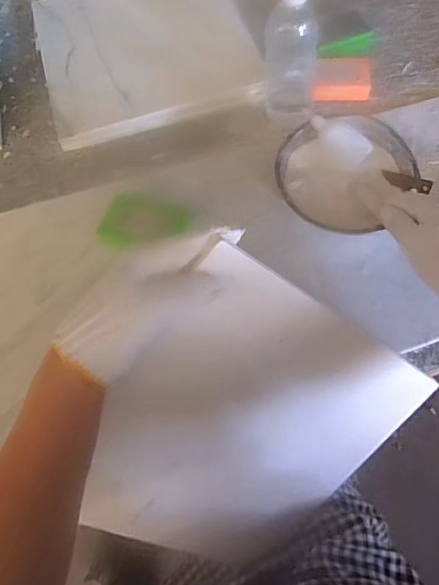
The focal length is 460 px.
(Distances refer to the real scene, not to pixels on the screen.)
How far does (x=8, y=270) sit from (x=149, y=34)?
396 millimetres

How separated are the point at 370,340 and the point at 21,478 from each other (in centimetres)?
30.4

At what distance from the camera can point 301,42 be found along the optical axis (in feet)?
1.586

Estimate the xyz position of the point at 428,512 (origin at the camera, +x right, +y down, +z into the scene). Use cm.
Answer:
(51.0, 51.6, 121.6)

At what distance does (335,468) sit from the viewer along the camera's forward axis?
54.1cm

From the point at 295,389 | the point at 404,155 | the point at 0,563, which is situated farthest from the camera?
the point at 404,155

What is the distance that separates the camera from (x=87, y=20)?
0.664 m

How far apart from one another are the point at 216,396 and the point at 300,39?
1.285ft

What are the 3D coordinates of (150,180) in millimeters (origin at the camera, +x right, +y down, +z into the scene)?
(-89, -149, 594)

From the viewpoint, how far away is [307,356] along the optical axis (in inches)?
17.71

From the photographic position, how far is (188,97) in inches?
24.49

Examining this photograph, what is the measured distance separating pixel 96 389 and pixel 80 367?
0.022 metres

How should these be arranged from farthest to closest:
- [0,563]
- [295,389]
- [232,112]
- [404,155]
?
[232,112] > [404,155] > [295,389] > [0,563]

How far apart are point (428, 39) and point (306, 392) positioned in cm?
57.3

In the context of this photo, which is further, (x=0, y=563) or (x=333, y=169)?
(x=333, y=169)

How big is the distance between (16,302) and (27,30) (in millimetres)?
452

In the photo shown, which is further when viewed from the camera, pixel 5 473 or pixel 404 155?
pixel 404 155

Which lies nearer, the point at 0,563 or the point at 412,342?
the point at 0,563

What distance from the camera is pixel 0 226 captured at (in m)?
0.583

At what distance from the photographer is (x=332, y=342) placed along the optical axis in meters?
0.446

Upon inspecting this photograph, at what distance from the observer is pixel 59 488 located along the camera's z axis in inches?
13.57

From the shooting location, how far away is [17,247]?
570 millimetres

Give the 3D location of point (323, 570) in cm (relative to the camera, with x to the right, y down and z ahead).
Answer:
(10.5, 26.6, 51.6)
